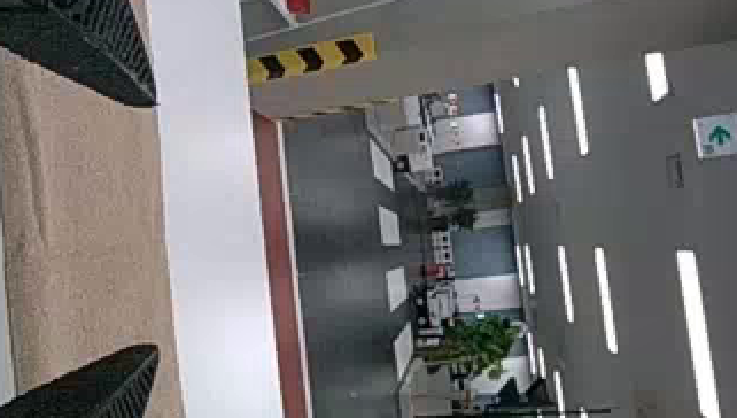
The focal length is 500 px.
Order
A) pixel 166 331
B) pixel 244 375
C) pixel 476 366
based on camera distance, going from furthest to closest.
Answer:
pixel 476 366 > pixel 244 375 > pixel 166 331

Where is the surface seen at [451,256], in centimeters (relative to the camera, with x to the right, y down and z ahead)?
(152.6, 88.4, 933.2)

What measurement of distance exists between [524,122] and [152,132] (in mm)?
8844

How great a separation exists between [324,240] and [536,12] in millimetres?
2517

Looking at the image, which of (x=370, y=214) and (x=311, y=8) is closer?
(x=311, y=8)

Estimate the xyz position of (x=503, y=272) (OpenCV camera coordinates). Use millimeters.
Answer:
(2463, 1161, 9168)

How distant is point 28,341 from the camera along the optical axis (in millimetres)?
301

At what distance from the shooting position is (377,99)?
297.1cm

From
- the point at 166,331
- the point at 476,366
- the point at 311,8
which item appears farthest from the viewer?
the point at 476,366

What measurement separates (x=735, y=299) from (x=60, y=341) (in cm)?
384.3

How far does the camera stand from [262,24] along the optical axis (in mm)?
2318

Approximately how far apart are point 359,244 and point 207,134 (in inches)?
192.84

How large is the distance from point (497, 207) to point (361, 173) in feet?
13.080

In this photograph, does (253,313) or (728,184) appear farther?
(728,184)

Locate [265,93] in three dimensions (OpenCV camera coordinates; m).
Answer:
(-0.552, -0.615, 2.651)

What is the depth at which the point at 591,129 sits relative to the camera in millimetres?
5967

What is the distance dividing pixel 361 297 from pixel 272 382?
15.019 feet

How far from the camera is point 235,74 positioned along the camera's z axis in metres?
0.680

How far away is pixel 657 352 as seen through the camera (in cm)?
464.3

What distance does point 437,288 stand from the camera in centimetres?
933.0

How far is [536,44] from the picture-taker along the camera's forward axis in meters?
2.439

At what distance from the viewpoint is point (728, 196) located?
312.9cm
